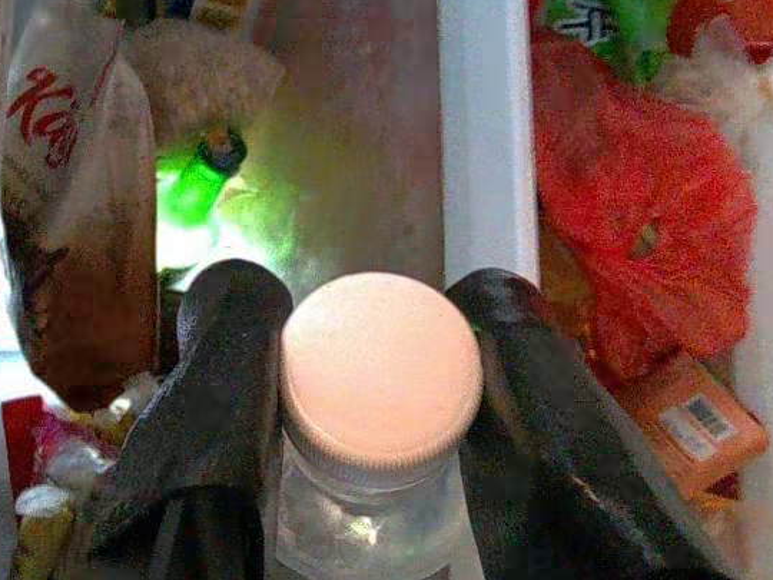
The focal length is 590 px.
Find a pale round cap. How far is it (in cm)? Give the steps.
Pixel: (381, 370)
Opposite edges: (382, 274), (382, 474)
Apparent size = 474 - 274 = 200 px
True size ~ 2.8 cm
Depth = focal length * true size / apparent size = 590 * 2.8 / 200 = 8.3 cm
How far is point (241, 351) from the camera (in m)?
0.074
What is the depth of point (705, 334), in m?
0.294
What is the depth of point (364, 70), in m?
0.268
